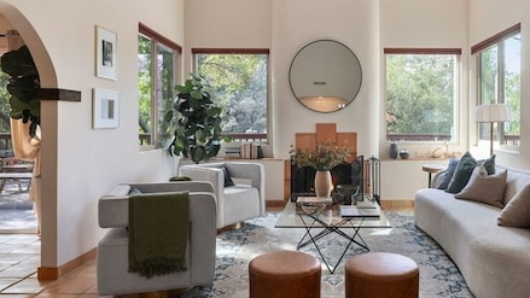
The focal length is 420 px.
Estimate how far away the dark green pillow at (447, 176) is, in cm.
482.0
